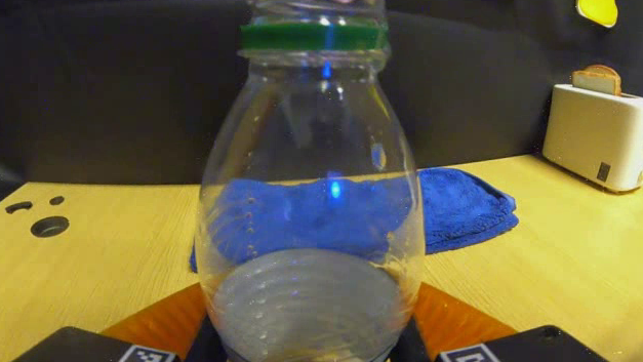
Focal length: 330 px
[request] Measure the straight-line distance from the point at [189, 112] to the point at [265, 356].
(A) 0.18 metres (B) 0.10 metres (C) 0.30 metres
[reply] (C) 0.30 metres
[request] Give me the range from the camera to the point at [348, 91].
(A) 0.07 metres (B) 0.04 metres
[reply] (A) 0.07 metres
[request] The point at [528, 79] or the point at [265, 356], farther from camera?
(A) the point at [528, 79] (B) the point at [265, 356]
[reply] (A) the point at [528, 79]
